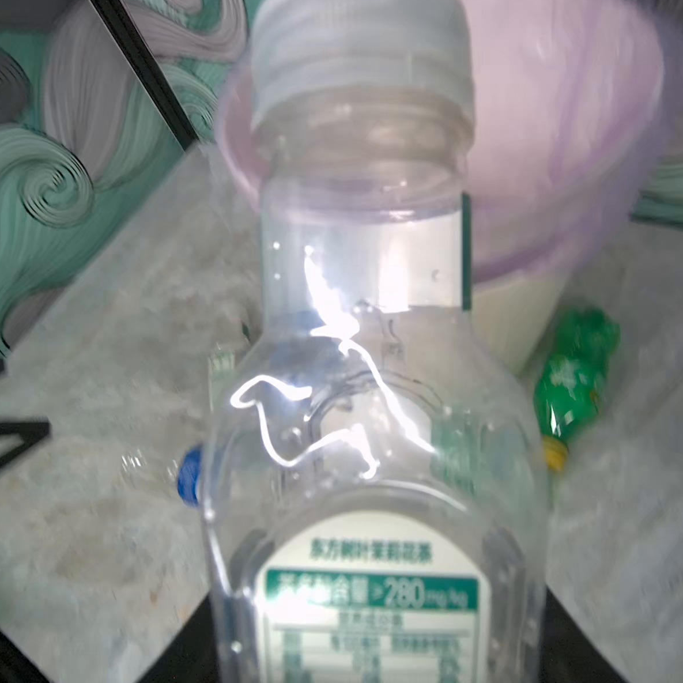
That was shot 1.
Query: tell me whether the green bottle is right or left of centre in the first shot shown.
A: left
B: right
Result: B
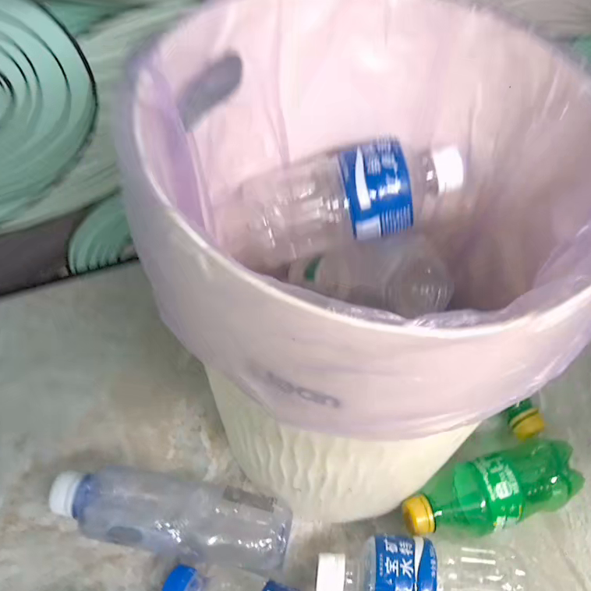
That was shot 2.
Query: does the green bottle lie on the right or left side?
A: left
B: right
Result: B
